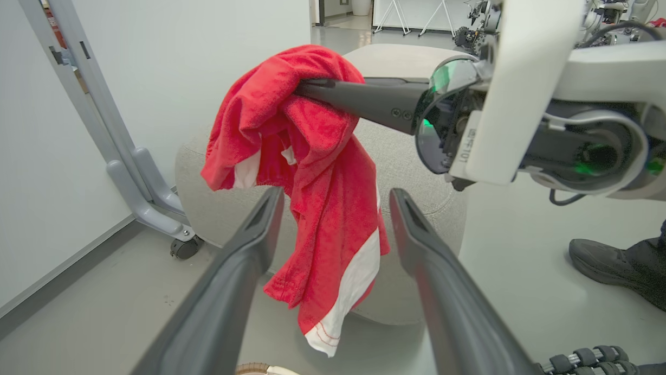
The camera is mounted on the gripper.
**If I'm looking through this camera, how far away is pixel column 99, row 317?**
Maybe 0.561 m.

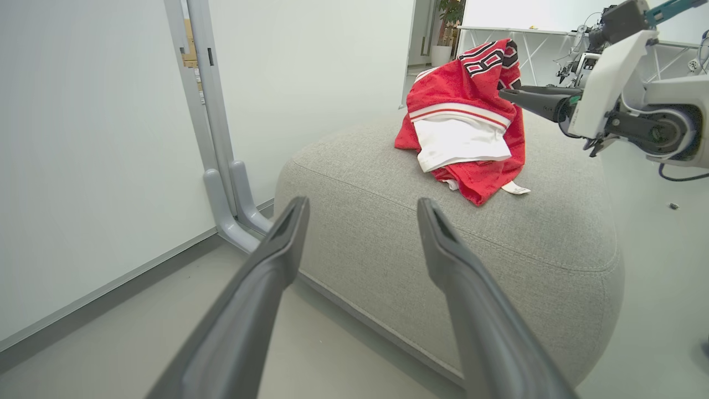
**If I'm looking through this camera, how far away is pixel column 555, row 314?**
Maybe 0.294 m.

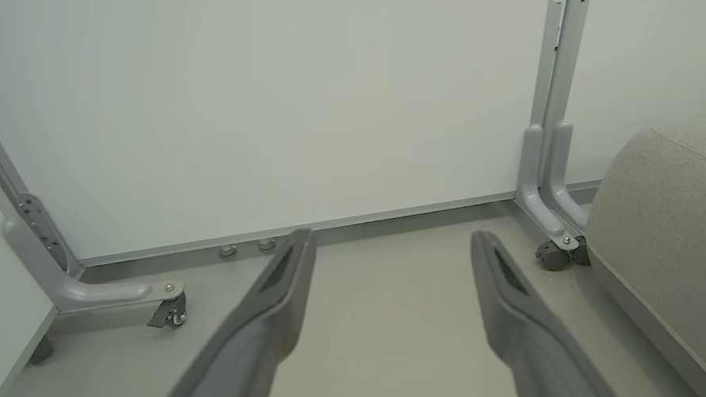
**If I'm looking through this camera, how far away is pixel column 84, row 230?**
Maybe 0.768 m.

